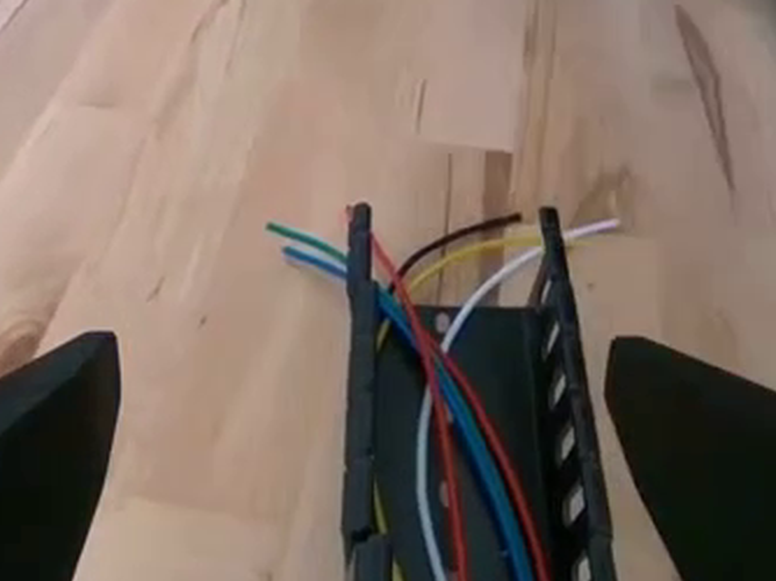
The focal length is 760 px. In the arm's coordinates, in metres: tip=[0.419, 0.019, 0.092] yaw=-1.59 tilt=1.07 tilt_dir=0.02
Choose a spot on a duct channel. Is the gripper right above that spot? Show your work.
Duct channel: at (489, 493)
Going straight down, the gripper lands at: (373, 578)
Error right in the image: about 0.031 m
Error up in the image: about 0.021 m
Image right, in the arm's axes = (cos(yaw), sin(yaw)) = (cos(-1.59), sin(-1.59)) = (-0.019, -1.000)
Image up, in the arm's axes = (-sin(yaw), cos(yaw)) = (1.000, -0.019)
Move = error right * image right + error up * image up = 0.031 * (-0.019, -1.000) + 0.021 * (1.000, -0.019) = (0.020, -0.031) m
New position = tip + move = (0.419, 0.019) + (0.020, -0.031) = (0.439, -0.012) m
Distance to move = sqrt(0.020^2 + (-0.031)^2) = 0.037 m
Lined up (within 0.02 m)? 0.037 >= 0.02, so no
